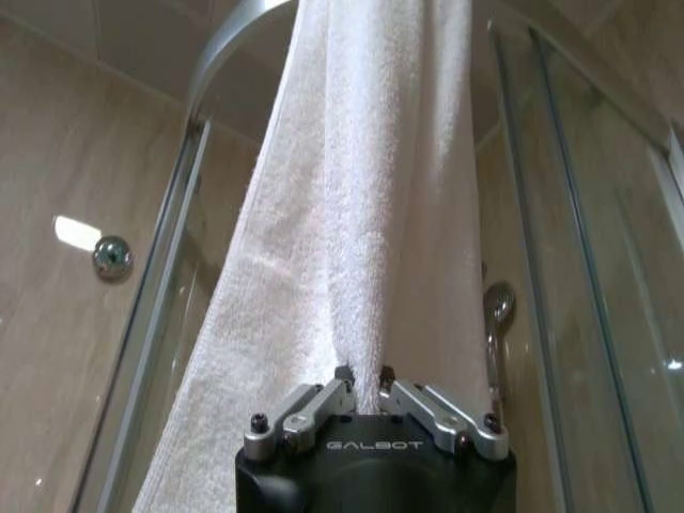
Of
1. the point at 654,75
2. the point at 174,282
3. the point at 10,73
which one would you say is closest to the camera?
the point at 174,282

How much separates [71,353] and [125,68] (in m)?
0.667

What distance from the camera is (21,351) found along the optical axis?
0.791 metres

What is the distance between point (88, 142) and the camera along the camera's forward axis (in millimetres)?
990

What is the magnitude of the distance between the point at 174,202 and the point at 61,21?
2.612ft

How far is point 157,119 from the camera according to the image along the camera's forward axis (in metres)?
1.105

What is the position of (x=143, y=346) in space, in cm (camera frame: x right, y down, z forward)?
(-29.8, 9.6, 50.4)

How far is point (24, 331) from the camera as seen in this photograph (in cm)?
80.3

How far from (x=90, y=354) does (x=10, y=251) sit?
0.872ft

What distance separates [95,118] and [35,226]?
0.294 m

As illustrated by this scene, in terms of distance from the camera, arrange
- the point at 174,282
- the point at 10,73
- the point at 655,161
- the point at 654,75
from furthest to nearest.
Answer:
the point at 10,73, the point at 654,75, the point at 655,161, the point at 174,282

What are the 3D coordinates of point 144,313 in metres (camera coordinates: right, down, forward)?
(-0.321, 0.065, 0.546)

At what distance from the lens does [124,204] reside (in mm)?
985

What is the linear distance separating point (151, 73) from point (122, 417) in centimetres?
91.3

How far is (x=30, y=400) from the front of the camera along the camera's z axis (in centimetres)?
77.2

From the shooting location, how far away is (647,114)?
649 millimetres

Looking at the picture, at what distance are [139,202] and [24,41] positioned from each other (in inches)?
18.63

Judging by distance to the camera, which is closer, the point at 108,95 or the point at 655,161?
the point at 655,161

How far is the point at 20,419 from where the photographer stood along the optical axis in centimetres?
75.6

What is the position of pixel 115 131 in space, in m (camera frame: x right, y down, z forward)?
(-0.695, -0.288, 1.035)

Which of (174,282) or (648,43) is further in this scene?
(648,43)

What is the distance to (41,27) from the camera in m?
1.009

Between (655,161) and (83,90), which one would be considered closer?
(655,161)
